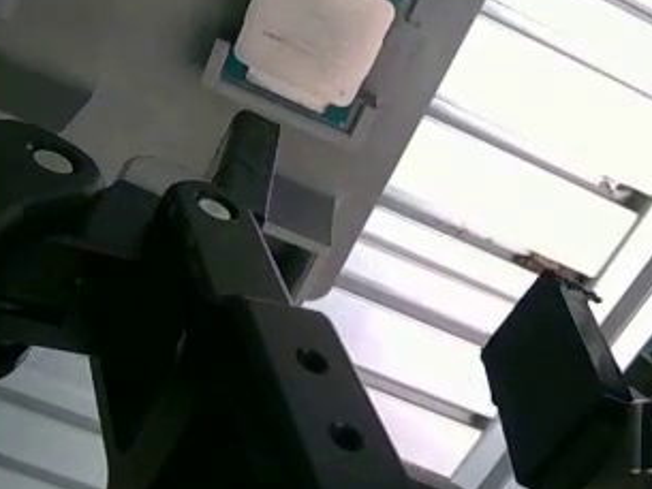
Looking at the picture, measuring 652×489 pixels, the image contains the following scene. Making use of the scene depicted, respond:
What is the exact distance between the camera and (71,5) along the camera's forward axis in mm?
286

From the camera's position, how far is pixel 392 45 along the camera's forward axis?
285mm

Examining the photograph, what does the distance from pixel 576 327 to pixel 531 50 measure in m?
0.18

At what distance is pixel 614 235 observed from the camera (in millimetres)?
325

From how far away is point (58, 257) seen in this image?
0.332 feet

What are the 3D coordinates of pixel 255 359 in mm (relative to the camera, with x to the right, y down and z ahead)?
(-7, 11, 83)

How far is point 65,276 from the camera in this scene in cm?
10.2

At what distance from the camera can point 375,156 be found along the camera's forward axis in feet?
1.00

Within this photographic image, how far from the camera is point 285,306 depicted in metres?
0.09

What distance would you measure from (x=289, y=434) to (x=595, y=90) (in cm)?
25.5

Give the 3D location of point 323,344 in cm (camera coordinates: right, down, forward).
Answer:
(0.0, 1.1, 9.0)

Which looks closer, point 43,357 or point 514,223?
point 514,223

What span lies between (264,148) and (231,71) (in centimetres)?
14.9

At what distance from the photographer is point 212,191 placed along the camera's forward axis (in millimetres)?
117

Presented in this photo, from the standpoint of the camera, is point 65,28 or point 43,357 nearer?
point 65,28

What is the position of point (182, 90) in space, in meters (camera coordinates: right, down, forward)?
(-0.050, -0.053, 0.298)

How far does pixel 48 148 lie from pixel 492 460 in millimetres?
312

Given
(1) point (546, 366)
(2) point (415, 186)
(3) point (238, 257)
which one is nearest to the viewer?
(3) point (238, 257)

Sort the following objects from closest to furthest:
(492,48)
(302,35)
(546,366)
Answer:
(546,366) < (302,35) < (492,48)

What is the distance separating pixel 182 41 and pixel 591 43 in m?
0.14

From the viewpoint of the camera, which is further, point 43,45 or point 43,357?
point 43,357

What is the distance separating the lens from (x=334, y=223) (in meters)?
0.32

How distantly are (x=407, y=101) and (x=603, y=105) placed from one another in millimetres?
71
